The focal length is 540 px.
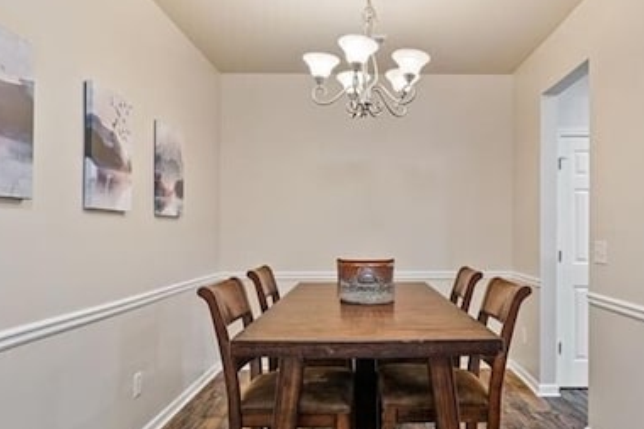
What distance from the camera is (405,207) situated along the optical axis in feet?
14.8

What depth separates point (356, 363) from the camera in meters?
2.74

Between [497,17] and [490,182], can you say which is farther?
[490,182]

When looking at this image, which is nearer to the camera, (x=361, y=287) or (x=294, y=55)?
(x=361, y=287)

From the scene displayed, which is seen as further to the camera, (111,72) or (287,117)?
(287,117)

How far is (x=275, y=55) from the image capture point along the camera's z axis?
4.09m

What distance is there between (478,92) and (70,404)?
3701mm

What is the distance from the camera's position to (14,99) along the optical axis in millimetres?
1888

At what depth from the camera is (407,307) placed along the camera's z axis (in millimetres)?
2301

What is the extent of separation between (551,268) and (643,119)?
1634 millimetres

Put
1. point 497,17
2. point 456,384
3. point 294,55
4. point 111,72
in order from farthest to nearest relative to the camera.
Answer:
point 294,55, point 497,17, point 111,72, point 456,384

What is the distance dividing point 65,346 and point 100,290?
1.16 feet

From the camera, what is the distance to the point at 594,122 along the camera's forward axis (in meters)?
2.80

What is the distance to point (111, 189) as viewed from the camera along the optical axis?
8.55ft

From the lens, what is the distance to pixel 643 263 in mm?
2259

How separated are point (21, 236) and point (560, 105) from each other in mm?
3395

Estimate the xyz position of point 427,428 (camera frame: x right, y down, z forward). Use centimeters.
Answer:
(62, 124, 305)

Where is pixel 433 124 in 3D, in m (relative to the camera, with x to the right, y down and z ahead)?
(0.94, -0.75, 4.50)

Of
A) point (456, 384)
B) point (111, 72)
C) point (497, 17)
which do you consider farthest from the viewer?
point (497, 17)

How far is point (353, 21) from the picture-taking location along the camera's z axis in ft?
11.0

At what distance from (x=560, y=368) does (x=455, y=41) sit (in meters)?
2.47

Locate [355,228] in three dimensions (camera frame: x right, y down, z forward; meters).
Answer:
(0.29, 0.12, 4.53)

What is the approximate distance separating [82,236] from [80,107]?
54cm
